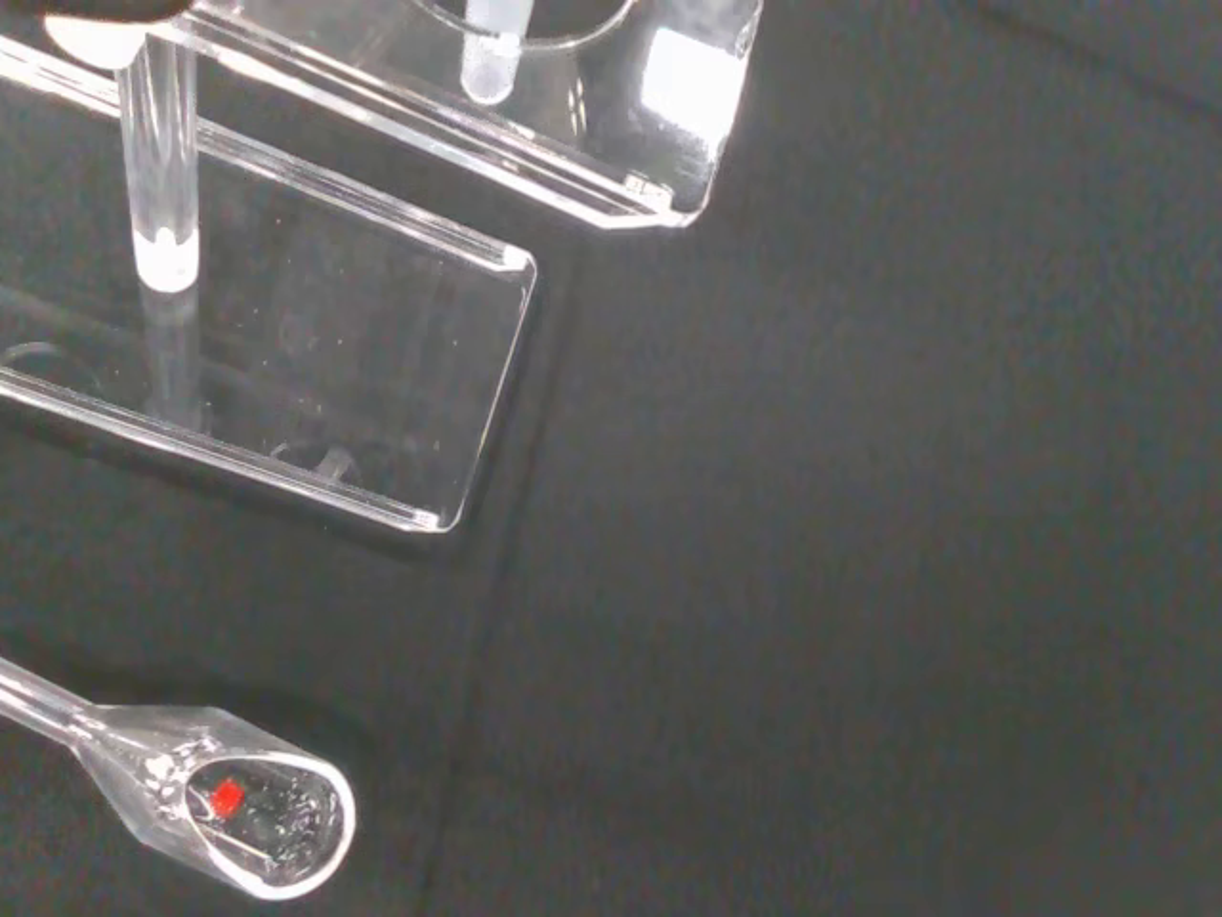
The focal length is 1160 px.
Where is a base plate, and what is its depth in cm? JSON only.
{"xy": [329, 367], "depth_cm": 34.7}
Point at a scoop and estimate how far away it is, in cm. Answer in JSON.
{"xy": [231, 801], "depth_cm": 30.8}
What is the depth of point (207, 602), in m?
0.319
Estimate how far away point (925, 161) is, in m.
0.448
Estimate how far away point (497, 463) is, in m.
0.358
